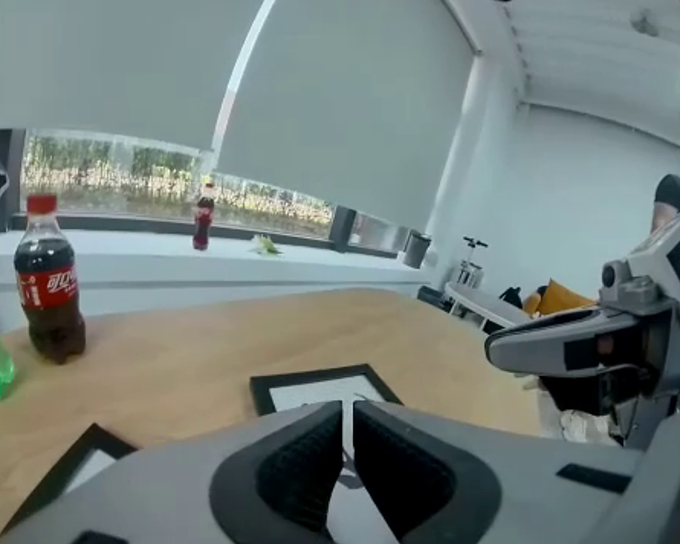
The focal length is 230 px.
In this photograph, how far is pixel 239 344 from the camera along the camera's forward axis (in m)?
0.28

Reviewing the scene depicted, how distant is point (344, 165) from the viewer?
4.119ft

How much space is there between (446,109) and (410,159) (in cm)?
66.8

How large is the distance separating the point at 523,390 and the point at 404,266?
1583 millimetres

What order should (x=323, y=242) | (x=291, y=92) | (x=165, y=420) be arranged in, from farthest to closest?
(x=323, y=242) → (x=291, y=92) → (x=165, y=420)

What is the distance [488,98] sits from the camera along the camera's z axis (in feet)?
5.46

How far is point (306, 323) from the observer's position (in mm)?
381

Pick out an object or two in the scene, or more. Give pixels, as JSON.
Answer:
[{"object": "cola bottle", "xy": [48, 278]}]

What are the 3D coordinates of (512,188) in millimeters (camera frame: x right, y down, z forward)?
(2099, -1058, 2376)

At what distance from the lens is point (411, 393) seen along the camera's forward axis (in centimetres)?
26.9

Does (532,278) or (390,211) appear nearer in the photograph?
(390,211)

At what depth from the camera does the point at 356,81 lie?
107.8 cm

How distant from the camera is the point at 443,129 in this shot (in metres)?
1.71

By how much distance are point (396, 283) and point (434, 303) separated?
0.33 meters

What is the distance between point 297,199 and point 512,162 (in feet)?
9.10

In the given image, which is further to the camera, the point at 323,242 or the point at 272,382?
the point at 323,242

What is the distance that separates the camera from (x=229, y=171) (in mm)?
891

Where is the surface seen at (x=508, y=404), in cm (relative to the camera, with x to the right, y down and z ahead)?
(26.3, 20.3, 27.8)
